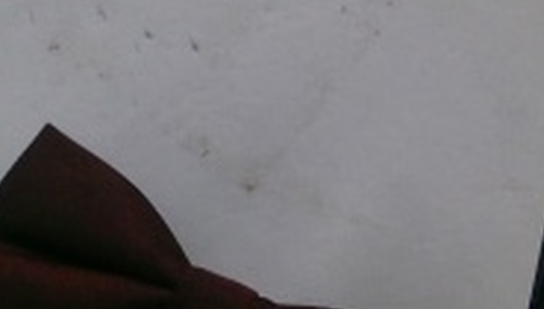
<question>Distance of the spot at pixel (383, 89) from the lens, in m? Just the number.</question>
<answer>0.186</answer>
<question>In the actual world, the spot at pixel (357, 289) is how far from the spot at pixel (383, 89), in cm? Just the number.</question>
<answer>5.8</answer>
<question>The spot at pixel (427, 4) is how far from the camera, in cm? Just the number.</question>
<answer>20.1</answer>
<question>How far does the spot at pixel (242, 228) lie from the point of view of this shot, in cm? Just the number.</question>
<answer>16.3</answer>
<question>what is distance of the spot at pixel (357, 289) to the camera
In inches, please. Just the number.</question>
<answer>6.3</answer>
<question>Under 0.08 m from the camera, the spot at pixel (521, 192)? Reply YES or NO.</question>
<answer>NO</answer>
